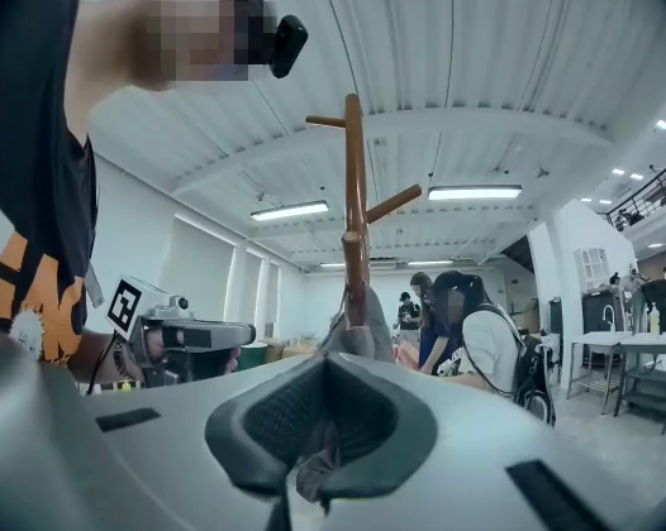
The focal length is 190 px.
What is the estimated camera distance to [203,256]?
318.9cm

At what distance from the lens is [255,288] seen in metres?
4.481

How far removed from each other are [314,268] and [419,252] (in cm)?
281.5

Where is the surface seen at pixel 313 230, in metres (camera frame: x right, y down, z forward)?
(-0.378, -0.670, 3.617)

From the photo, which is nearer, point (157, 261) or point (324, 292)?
point (157, 261)

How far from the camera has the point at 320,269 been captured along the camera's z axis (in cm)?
529.0

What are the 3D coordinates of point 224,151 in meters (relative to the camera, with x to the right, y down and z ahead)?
(-1.208, -1.274, 1.756)

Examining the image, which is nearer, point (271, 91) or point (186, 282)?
point (271, 91)

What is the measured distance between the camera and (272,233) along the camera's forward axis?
3.890 meters

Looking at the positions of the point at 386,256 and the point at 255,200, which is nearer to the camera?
the point at 255,200

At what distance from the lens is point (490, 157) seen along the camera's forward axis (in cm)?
166.8

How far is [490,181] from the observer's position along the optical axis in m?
2.069

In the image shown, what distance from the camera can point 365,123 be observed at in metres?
1.422

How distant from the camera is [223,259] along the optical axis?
3.662m

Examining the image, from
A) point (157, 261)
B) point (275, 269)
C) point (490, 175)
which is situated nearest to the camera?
point (490, 175)

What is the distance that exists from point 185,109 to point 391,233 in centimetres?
382.2

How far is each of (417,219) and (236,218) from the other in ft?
11.182

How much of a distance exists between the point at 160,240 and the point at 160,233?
116mm

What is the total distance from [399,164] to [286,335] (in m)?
4.592

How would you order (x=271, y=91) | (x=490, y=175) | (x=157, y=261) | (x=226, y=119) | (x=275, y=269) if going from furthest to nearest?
(x=275, y=269)
(x=157, y=261)
(x=490, y=175)
(x=226, y=119)
(x=271, y=91)

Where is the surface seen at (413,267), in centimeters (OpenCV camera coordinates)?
(208.0, 5.8, 474.8)

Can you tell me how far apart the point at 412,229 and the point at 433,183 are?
55.15 inches

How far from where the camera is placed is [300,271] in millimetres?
5419
